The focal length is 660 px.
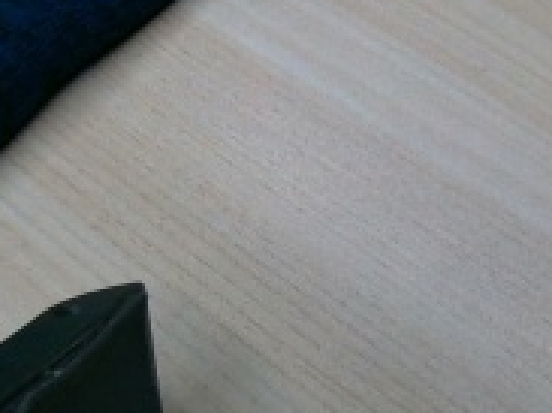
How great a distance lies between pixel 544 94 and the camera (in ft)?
0.41

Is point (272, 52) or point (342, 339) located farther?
point (272, 52)

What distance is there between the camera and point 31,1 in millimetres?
155

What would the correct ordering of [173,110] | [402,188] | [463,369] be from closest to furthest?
[463,369] → [402,188] → [173,110]

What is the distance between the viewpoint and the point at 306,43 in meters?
0.14

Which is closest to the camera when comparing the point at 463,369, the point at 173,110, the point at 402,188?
the point at 463,369

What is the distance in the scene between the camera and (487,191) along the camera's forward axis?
118 mm

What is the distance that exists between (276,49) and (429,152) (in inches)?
1.64

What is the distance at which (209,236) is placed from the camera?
125 mm

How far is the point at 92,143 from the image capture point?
14.2 centimetres

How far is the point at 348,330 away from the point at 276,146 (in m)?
0.04

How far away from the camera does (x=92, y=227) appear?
131 mm

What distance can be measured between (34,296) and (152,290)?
0.071ft

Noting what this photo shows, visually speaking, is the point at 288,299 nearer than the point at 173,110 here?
Yes

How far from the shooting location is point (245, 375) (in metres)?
0.11

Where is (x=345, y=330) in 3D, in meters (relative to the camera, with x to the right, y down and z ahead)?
(0.012, 0.021, 0.109)

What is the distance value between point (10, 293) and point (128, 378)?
0.178 feet

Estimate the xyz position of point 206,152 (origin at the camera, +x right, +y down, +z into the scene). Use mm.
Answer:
(-13, -10, 135)

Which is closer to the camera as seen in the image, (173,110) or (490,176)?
(490,176)

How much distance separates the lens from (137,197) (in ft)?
0.43

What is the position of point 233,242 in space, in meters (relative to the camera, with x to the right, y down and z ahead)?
(-0.007, 0.007, 0.123)

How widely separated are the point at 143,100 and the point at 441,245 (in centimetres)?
6.9
